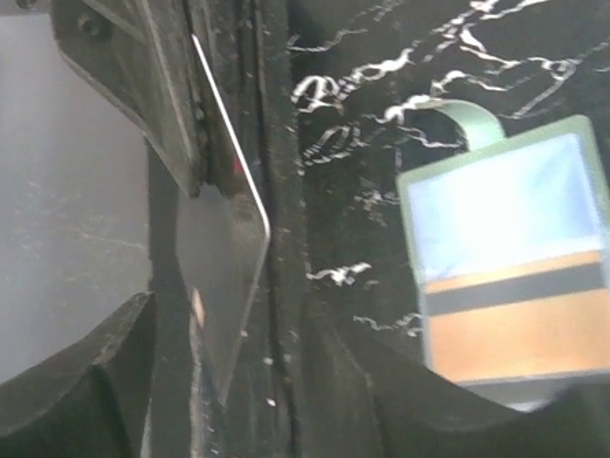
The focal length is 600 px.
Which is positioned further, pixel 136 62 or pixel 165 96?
pixel 136 62

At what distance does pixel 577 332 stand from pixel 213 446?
9.88 inches

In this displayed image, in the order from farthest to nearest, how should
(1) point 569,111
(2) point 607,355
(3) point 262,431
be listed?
(3) point 262,431, (1) point 569,111, (2) point 607,355

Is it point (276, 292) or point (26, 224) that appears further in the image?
point (26, 224)

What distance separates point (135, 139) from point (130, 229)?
0.09 meters

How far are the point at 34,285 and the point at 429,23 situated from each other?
1.465 feet

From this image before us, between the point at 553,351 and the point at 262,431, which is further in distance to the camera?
the point at 262,431

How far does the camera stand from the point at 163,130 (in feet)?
0.45

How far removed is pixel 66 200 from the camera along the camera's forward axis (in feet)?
1.90

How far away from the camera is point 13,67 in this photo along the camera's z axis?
0.71 metres

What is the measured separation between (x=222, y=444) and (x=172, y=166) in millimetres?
322

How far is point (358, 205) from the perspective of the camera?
38.7cm

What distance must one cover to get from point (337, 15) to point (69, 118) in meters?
0.33

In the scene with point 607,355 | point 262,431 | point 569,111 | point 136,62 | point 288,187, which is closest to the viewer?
point 136,62

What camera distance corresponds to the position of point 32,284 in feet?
1.92

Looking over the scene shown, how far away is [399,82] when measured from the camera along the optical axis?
388mm

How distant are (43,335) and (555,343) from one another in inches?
18.09

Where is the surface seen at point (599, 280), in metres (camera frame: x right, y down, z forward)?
(0.133, 0.023, 0.287)

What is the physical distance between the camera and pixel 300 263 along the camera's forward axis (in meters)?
0.40

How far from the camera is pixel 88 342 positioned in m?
0.10

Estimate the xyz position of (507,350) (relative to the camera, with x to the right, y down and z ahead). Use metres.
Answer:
(0.096, 0.058, 0.298)

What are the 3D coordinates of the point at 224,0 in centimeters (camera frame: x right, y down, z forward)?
(-1.8, -5.0, 12.9)

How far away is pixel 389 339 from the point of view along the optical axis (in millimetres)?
356
